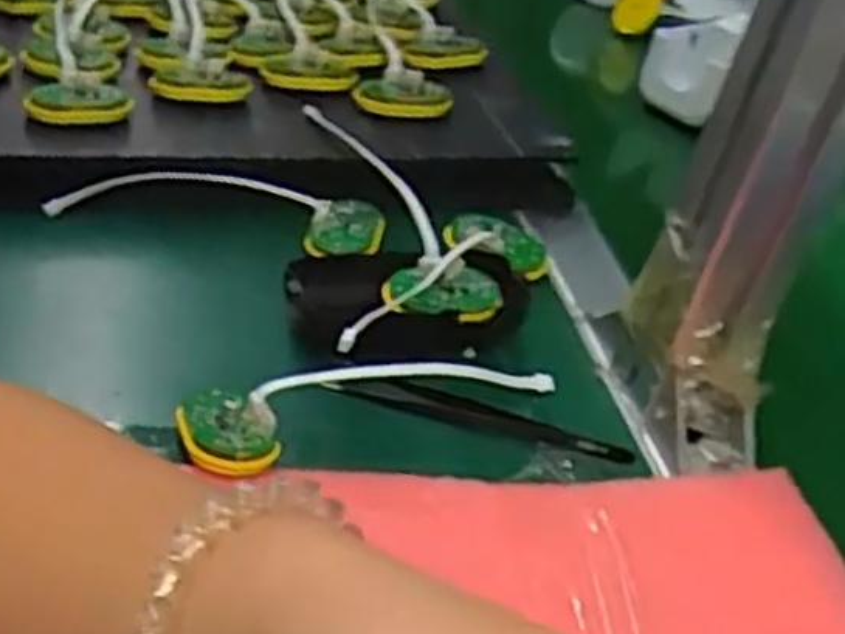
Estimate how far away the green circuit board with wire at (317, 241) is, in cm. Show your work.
Endpoints: (47, 200), (378, 250)
Actual size ≈ 17.3 cm
Size in pixels = √((378 − 47)² + (250 − 200)²) = 335 px
Focal length ≈ 1080 px
Depth = focal length × actual size / size in pixels = 1080 × 17.3 / 335 = 55.8 cm
